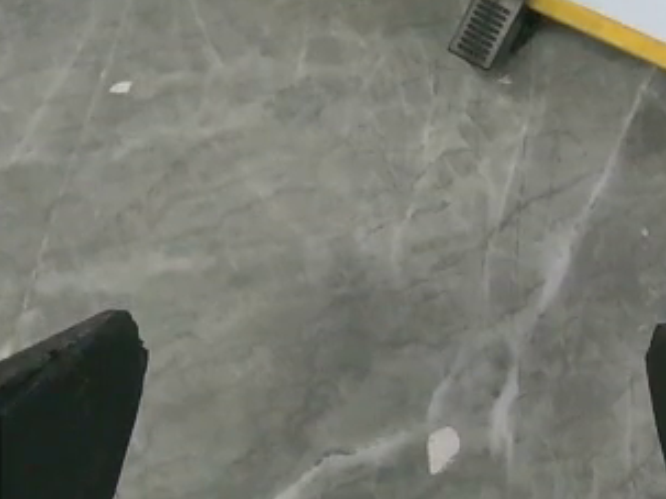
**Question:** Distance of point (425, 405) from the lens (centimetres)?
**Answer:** About 20.4 centimetres.

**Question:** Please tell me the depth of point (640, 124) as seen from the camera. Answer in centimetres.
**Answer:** 24.2 centimetres, roughly.

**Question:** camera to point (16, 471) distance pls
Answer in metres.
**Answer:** Looks like 0.110 metres.

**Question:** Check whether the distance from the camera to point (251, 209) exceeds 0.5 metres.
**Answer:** Nope.

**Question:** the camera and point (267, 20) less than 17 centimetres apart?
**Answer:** Nope.

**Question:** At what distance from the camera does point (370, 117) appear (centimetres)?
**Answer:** Point (370, 117) sits about 24.3 centimetres away.

